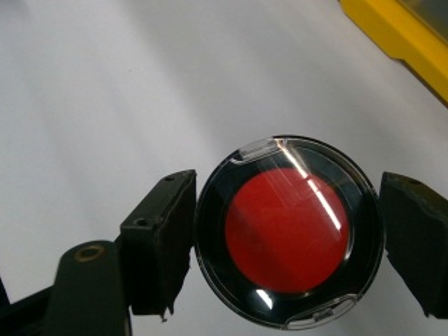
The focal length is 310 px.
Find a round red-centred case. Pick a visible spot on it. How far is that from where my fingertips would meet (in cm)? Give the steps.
Where the fingertips would meet: at (281, 185), depth ≈ 11.2 cm
Round red-centred case: at (289, 231), depth ≈ 8.3 cm
Forward = object depth - fingertip depth = 8.3 - 11.2 = -2.9 cm
Right of the fingertips ≈ 0.0 cm
Down from the fingertips ≈ 1.1 cm
Total distance = √(forward² + right² + down²) = √((-2.9)² + 0.0² + 1.1²) = 3.1 cm
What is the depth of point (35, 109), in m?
0.21
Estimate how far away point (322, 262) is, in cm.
8.2
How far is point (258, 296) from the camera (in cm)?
8.0
